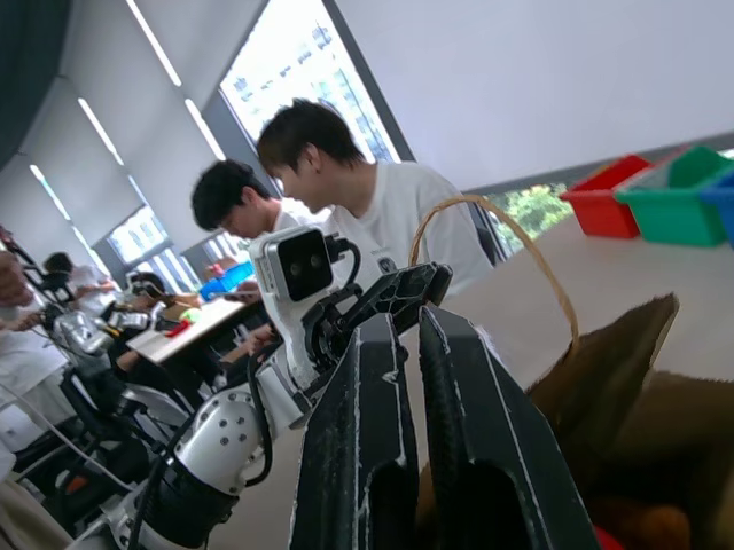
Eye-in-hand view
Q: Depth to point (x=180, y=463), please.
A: 311 millimetres.
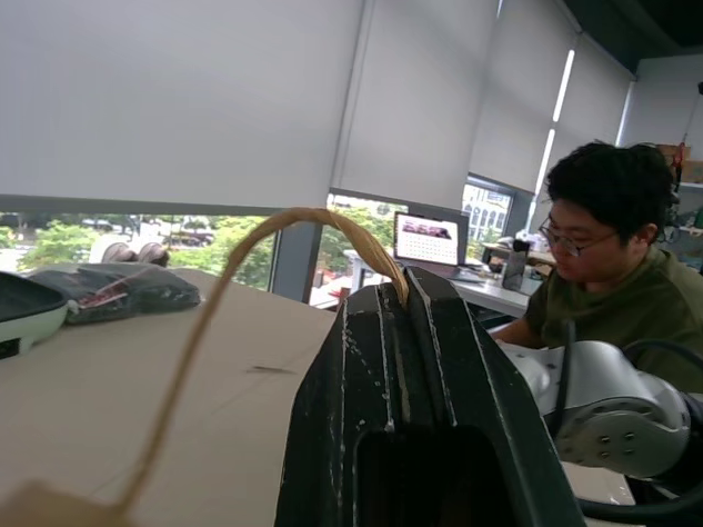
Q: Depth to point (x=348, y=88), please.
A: 1495 millimetres.
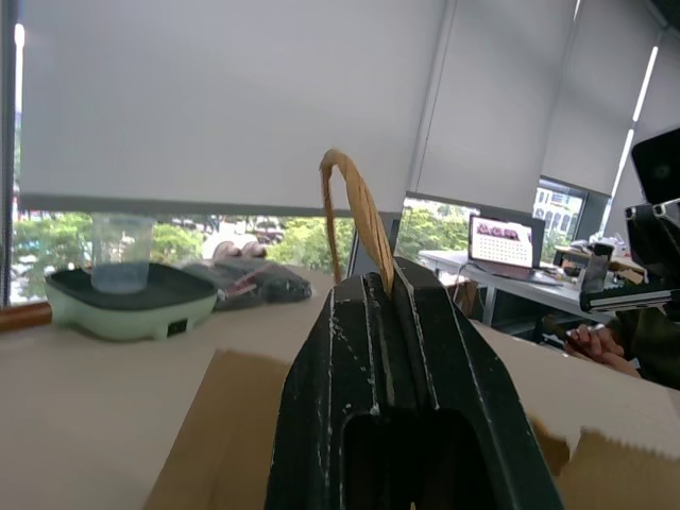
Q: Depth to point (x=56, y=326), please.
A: 475 millimetres.
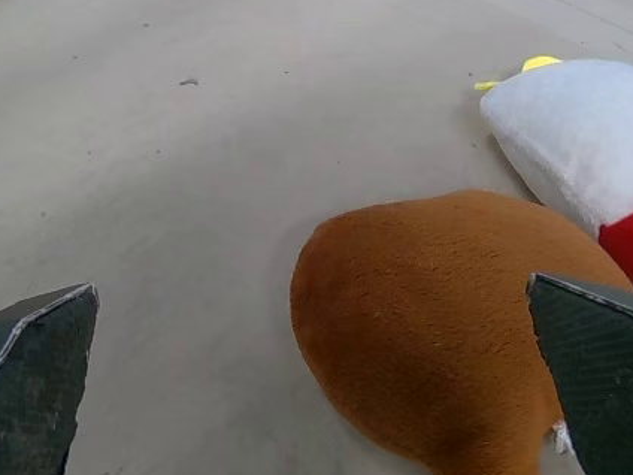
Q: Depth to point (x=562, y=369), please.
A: 96 millimetres.
